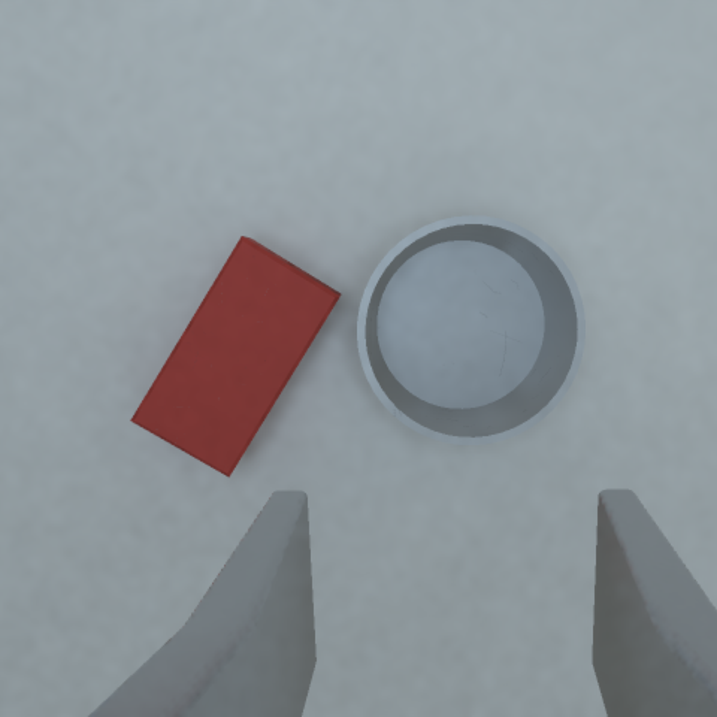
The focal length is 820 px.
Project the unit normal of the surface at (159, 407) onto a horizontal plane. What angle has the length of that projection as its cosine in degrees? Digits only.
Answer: 90
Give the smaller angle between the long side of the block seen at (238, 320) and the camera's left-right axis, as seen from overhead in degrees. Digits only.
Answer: 59
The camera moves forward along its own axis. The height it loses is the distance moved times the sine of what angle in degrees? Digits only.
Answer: 84
